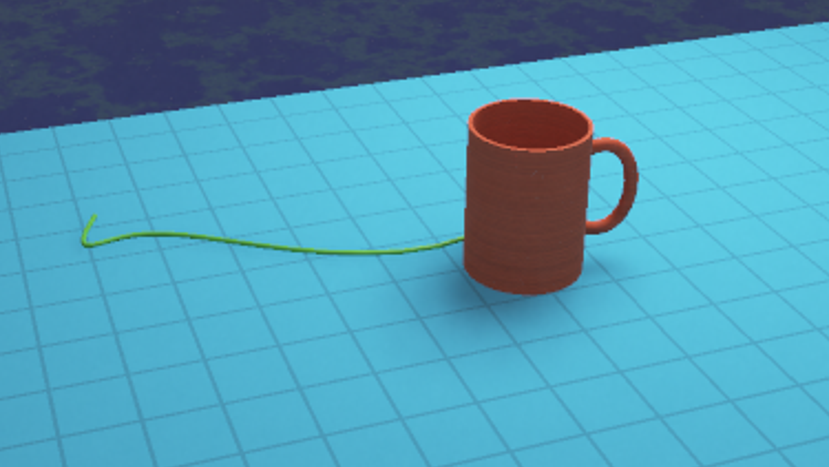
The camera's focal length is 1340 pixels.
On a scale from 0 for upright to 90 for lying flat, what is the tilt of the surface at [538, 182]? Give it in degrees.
0

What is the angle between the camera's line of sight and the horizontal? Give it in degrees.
30

